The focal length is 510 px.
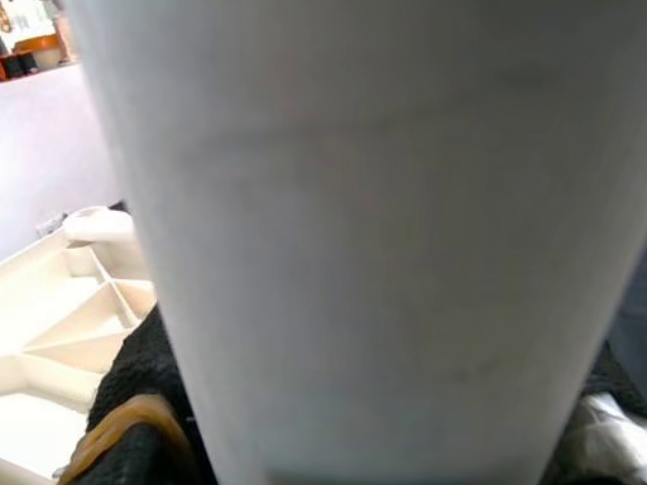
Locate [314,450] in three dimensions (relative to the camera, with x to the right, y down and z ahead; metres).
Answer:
(-0.001, 0.027, 0.067)

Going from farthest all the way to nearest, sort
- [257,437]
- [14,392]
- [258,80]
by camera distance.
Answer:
[14,392]
[257,437]
[258,80]

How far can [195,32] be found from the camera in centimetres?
4.4

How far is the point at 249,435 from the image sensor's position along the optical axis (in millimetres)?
69

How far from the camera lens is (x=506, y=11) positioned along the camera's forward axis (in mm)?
43

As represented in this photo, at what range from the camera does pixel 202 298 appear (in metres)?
0.060

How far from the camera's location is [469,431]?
6.6cm

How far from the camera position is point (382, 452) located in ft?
0.219

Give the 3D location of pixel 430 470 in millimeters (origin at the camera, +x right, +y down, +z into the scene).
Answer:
(14, 30, 68)

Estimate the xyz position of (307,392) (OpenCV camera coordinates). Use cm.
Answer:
(-0.2, 1.8, 6.3)

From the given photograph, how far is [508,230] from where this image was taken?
0.171ft

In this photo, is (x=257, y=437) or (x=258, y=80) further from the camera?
(x=257, y=437)

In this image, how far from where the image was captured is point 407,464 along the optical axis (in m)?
0.068

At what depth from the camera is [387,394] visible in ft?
0.203

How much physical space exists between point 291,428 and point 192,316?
1.9 centimetres

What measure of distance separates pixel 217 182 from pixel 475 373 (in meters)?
0.037

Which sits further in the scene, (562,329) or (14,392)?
(14,392)

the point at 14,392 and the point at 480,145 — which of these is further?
the point at 14,392

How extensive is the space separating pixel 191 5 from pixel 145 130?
0.047 feet

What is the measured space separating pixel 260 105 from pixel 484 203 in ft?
0.077

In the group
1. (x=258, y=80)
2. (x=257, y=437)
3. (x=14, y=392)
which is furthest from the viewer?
(x=14, y=392)
